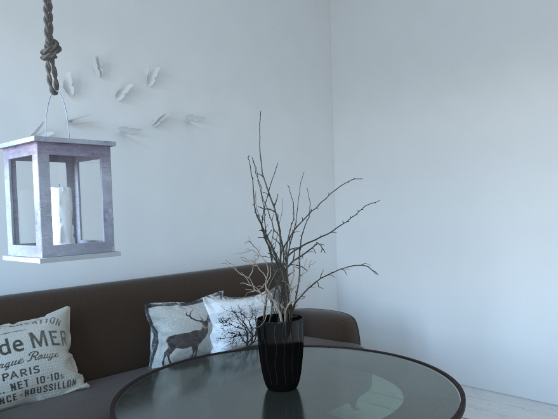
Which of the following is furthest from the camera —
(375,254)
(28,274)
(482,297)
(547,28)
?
(375,254)

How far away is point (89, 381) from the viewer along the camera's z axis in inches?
101

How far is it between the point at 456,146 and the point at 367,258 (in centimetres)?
105

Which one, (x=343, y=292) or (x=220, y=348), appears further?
(x=343, y=292)

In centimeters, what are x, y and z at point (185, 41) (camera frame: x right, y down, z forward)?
(-56, -100, 341)

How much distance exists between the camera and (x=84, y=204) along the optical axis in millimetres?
1521

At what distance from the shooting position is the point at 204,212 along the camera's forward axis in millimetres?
3478

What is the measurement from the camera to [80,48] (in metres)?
2.95

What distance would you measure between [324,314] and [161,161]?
4.27 ft

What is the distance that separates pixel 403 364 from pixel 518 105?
5.91 feet

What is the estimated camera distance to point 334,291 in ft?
14.2

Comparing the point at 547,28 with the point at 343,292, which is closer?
the point at 547,28

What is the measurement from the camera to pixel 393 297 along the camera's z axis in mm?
3973

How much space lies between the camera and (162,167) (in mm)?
3277

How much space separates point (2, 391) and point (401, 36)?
3.18 metres

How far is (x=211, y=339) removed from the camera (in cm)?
285

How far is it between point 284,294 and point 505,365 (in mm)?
2002

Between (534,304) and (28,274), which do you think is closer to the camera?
(28,274)

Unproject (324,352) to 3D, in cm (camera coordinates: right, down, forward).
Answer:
(21, 67, 263)

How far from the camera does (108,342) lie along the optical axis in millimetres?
2703

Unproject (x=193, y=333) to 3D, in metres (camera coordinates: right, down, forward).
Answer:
(-0.42, 0.61, 2.78)

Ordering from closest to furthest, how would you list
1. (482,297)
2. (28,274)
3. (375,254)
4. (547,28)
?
(28,274), (547,28), (482,297), (375,254)

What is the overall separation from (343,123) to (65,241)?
121 inches
